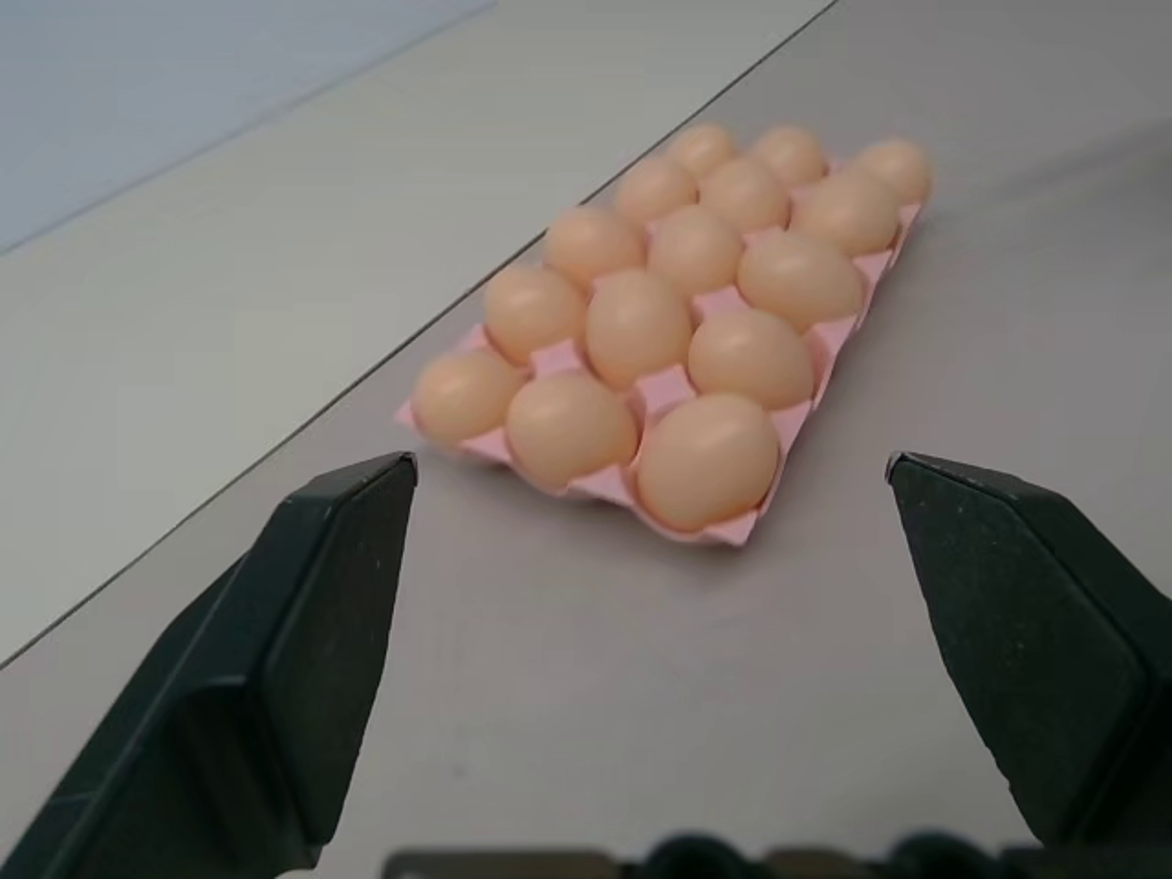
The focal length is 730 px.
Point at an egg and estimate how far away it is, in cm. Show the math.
Position in the image: (709, 458)
Opposite edges: (639, 495), (773, 428)
Size in the image = √((773 - 639)² + (495 - 428)²) = 150 px
Real size ≈ 4.5 cm
Depth = focal length · real size / size in the image = 730 · 4.5 / 150 = 21.9 cm
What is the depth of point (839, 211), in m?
0.27
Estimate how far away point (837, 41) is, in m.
0.53
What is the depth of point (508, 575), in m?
0.24
